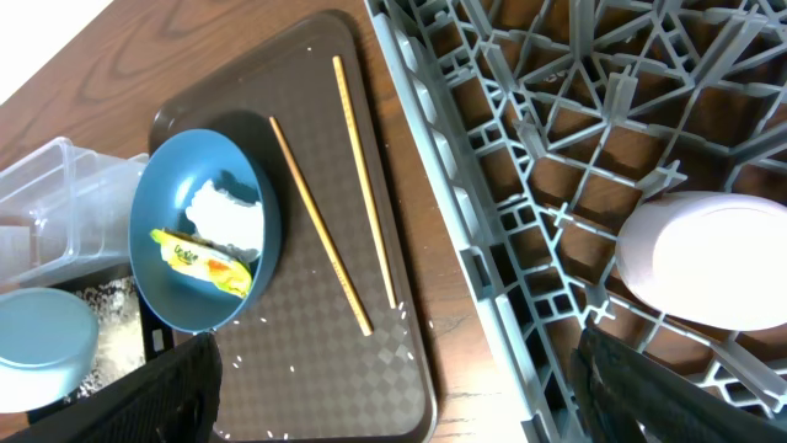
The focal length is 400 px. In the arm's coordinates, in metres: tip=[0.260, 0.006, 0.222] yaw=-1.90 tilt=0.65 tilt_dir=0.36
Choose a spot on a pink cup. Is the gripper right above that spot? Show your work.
Pink cup: at (719, 265)
Where the gripper would land: (503, 295)
Offset right in the picture ≈ 0.093 m
Offset up in the picture ≈ 0.021 m
Picture right, in the arm's axes = (cos(yaw), sin(yaw)) = (cos(-1.90), sin(-1.90)) = (-0.323, -0.946)
Picture up, in the arm's axes = (-sin(yaw), cos(yaw)) = (0.946, -0.323)
Move = offset right · picture right + offset up · picture up = 0.093 · (-0.323, -0.946) + 0.021 · (0.946, -0.323) = (-0.010, -0.095) m
New position = tip + move = (0.260, 0.006) + (-0.010, -0.095) = (0.250, -0.089) m
Distance to move = √((-0.010)² + (-0.095)²) = 0.096 m
Lined up (within 0.02 m)? 0.096 ≥ 0.02, so no
